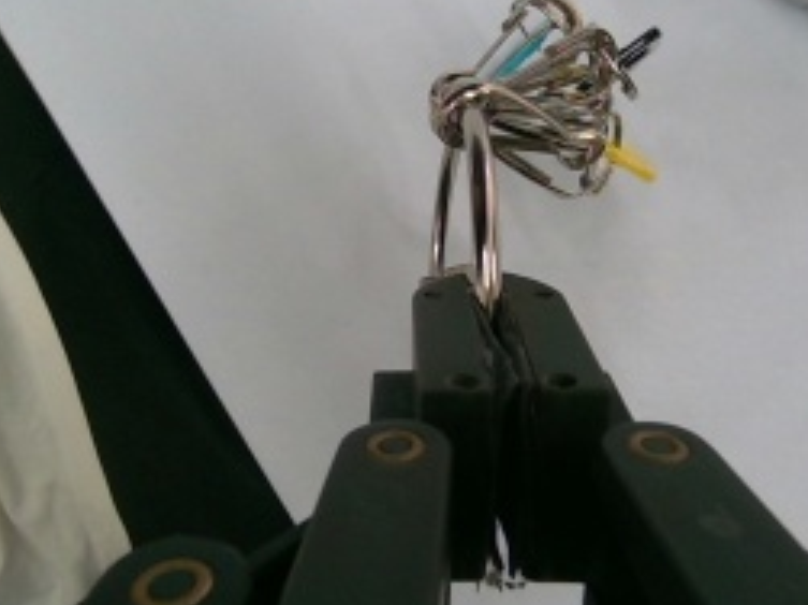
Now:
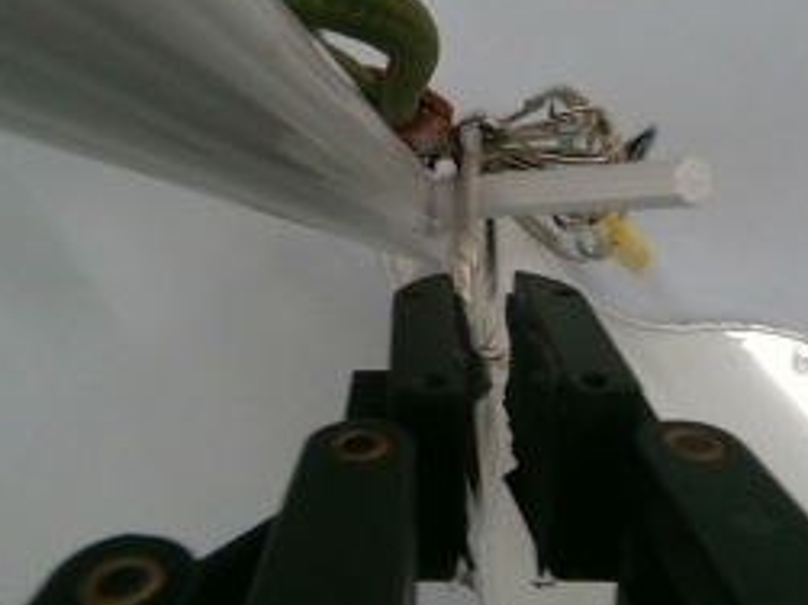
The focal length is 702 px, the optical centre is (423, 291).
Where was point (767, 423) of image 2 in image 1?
out of view
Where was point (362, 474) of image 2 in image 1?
on the gripper
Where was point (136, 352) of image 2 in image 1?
out of view
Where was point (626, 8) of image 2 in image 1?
out of view
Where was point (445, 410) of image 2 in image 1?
on the gripper
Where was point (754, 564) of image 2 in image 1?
on the gripper
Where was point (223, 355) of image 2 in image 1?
out of view
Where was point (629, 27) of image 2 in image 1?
out of view
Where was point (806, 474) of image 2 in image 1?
out of view
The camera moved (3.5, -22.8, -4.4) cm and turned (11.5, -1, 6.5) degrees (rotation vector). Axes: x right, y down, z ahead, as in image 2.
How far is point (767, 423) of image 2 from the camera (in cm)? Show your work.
In image 1: out of view, so can't triangulate
Depth ≈ 24.6 cm
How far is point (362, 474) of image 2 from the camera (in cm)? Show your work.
In image 1: it moves with the camera, so can't triangulate
Depth ≈ 6.6 cm
